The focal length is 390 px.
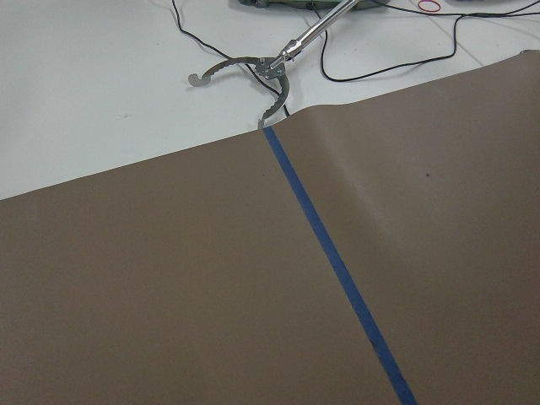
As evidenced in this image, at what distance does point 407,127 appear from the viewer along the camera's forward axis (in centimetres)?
40.7

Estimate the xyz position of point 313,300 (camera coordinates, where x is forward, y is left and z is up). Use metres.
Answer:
(0.304, -0.033, -0.074)

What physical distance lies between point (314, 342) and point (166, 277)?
0.421 feet

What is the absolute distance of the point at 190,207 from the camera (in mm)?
359

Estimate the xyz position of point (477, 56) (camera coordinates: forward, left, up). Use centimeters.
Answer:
(64.8, -34.3, 24.5)

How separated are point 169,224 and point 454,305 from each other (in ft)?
0.795

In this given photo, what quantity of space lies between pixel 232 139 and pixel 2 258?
0.760 ft

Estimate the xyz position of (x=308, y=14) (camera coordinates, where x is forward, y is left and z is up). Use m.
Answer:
(0.725, -0.070, 0.351)

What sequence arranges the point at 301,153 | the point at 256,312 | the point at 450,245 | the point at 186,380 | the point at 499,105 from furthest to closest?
the point at 499,105
the point at 301,153
the point at 450,245
the point at 256,312
the point at 186,380

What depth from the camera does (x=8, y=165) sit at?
1.722 feet

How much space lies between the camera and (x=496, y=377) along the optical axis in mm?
266

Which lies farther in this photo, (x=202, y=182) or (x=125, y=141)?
(x=125, y=141)

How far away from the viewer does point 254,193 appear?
14.36 inches

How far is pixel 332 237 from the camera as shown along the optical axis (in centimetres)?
33.5

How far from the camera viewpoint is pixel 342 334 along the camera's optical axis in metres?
0.288

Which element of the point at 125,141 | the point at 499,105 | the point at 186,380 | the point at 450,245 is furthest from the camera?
the point at 125,141

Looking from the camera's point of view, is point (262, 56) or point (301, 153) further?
point (262, 56)

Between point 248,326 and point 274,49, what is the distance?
51.5 centimetres

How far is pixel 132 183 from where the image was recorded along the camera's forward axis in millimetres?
376

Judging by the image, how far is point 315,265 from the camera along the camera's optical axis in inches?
12.64

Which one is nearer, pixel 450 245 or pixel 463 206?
pixel 450 245

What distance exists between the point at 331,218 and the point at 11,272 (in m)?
0.274

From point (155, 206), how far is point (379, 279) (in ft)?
0.676
